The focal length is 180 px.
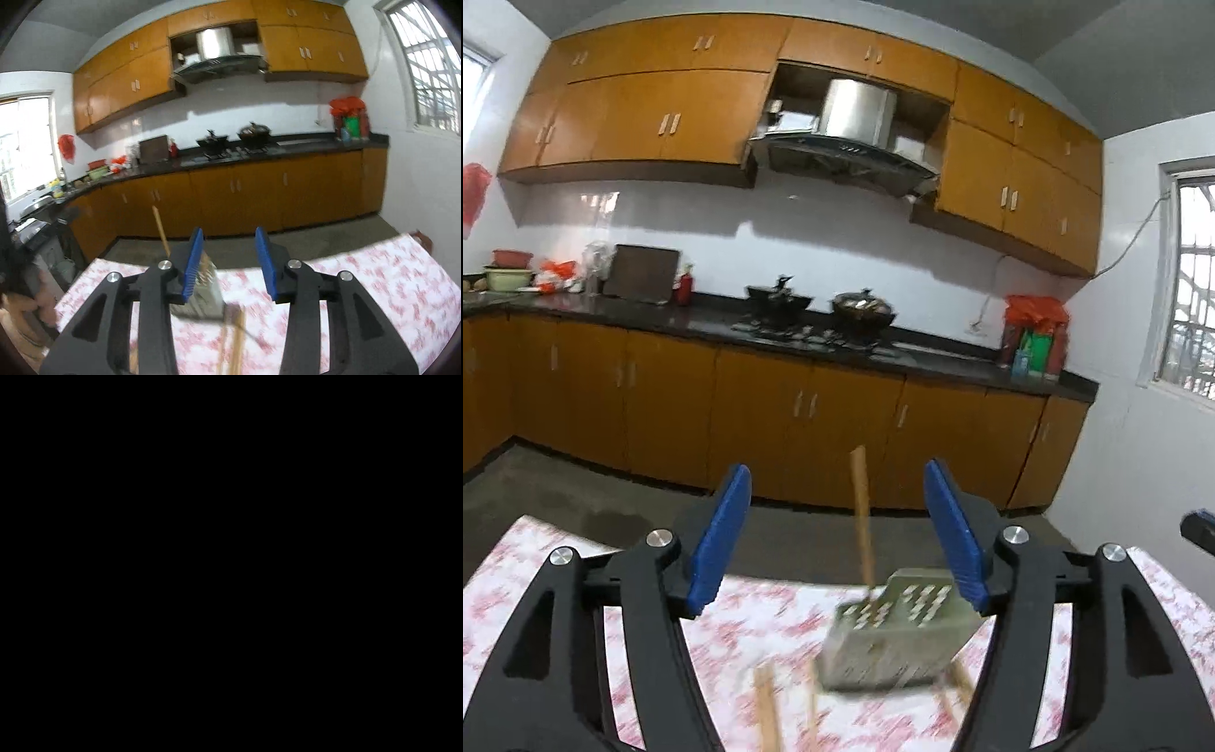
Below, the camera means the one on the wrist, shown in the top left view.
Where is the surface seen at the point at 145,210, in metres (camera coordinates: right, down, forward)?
(-0.837, 0.219, 1.631)

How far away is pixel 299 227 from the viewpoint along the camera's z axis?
1.61 metres

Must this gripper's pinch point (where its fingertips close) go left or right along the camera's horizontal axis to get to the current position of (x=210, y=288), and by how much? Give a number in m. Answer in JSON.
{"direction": "left", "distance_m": 0.034}

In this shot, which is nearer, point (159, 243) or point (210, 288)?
point (210, 288)

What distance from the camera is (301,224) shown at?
1520 mm

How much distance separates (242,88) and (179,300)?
1983mm

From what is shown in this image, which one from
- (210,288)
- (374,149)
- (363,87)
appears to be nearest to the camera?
(210,288)

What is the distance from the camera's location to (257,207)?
1.50m

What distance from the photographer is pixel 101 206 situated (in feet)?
5.29

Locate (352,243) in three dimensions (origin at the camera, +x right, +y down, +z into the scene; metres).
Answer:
(1.049, 0.476, 1.196)

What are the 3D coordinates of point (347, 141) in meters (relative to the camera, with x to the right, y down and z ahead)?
(1.157, -0.455, 1.414)

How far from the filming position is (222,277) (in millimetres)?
447

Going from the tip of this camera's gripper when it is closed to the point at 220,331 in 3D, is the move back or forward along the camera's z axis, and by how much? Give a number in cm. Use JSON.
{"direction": "forward", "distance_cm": 15.6}

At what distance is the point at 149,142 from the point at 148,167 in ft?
1.22

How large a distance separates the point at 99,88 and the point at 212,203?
6.361 feet

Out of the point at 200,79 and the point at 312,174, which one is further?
the point at 200,79

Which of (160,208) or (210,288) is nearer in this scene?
(210,288)

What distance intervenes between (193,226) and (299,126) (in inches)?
59.92

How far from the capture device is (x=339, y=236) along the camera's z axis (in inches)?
52.66

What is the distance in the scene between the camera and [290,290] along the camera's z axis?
0.07 m

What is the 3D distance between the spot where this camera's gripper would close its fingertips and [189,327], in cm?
33.3

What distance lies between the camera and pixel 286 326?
0.889 ft

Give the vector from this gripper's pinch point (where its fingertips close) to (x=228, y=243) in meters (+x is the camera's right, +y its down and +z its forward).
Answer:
(-0.011, 0.475, 1.466)

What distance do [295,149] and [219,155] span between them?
0.67 meters

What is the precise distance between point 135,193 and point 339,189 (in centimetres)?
194.0

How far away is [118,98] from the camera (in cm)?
147.4

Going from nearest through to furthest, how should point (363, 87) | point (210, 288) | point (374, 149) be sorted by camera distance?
point (210, 288) → point (374, 149) → point (363, 87)
